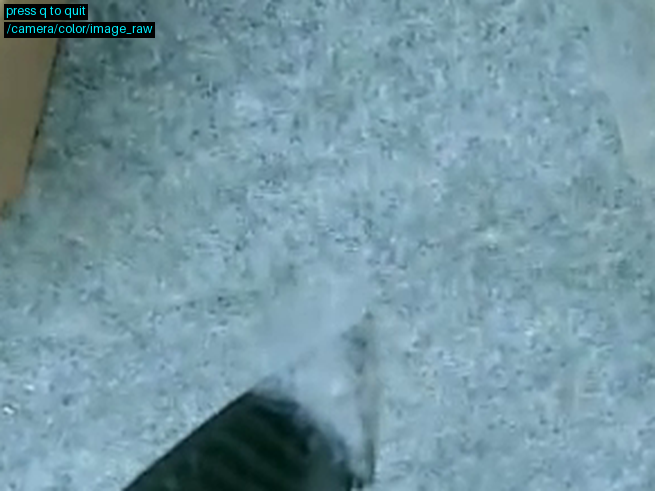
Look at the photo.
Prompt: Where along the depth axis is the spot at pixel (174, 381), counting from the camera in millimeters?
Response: 239 mm.

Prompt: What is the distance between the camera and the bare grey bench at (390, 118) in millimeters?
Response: 203 mm.

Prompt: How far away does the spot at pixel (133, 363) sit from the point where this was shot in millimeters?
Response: 239 mm.

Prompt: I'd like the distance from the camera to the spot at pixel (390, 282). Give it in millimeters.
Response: 220 mm.

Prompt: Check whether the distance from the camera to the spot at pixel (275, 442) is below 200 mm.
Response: Yes.

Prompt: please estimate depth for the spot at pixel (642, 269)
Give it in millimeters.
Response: 209 mm.

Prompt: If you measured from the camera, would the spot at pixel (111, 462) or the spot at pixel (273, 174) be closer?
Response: The spot at pixel (273, 174).

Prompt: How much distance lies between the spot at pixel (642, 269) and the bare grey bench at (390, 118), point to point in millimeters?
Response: 62 mm.

